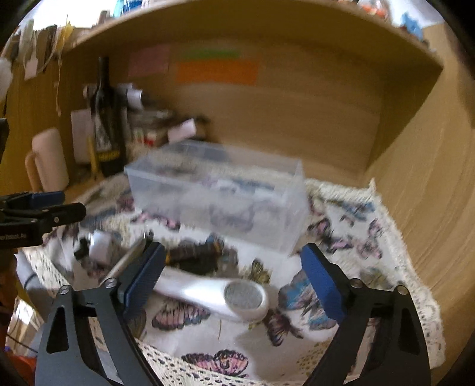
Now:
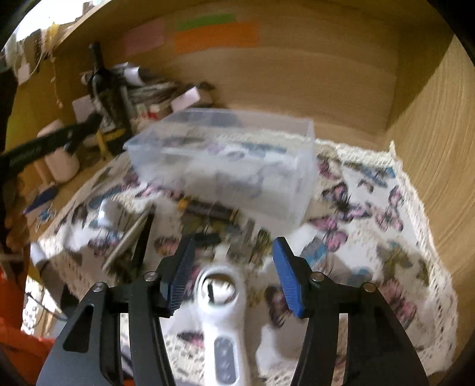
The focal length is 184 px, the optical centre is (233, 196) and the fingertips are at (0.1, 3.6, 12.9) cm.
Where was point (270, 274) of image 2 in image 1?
[268, 299]
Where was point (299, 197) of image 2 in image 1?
[288, 231]
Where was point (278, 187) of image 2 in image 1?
[268, 221]
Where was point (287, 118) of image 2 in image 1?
[277, 156]
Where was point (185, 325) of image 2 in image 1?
[189, 348]
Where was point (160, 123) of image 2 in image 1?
[157, 152]
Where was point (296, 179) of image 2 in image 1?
[285, 215]
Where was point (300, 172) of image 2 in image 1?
[288, 209]
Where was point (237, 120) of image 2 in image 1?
[229, 156]
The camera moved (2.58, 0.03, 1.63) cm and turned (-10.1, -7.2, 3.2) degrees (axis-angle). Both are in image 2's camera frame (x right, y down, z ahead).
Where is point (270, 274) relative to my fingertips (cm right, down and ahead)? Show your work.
In image 1: (268, 299)
Lens distortion: too large to triangulate
Estimated depth ≈ 16.7 cm
Right of the camera ≈ 3.7 cm
Down from the camera ≈ 7.7 cm
From the fingertips = (right, down, depth) - fingertips = (3.7, 7.7, 16.7) - (0.1, 3.6, 12.9) = (3.6, 4.1, 3.8) cm
Would the fingertips close on that exact spot? no
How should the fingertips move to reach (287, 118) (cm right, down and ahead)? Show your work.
In image 1: (277, 156)
Lens distortion: too large to triangulate
Estimated depth ≈ 27.6 cm
Right of the camera ≈ 9.0 cm
Down from the camera ≈ -13.1 cm
From the fingertips = (right, down, depth) - fingertips = (9.0, -13.1, 27.6) - (0.1, 3.6, 12.9) = (8.9, -16.7, 14.7) cm
Would the fingertips close on that exact spot? no
